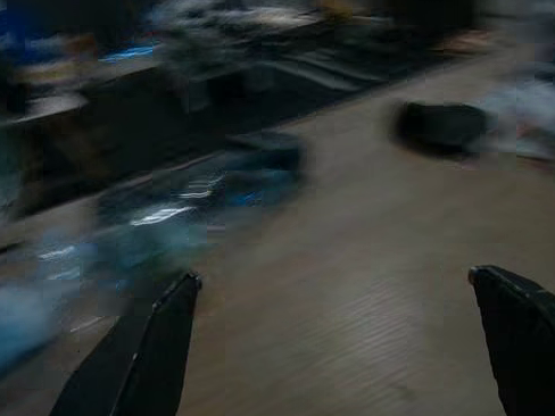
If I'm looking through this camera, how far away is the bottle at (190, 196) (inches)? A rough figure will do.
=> 16
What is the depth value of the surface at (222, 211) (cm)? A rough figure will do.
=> 40
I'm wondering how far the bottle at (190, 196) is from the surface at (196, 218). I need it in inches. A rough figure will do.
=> 1
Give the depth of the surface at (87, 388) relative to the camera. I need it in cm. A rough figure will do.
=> 7
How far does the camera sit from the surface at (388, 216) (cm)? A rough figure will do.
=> 37
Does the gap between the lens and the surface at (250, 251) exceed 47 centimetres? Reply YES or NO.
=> NO
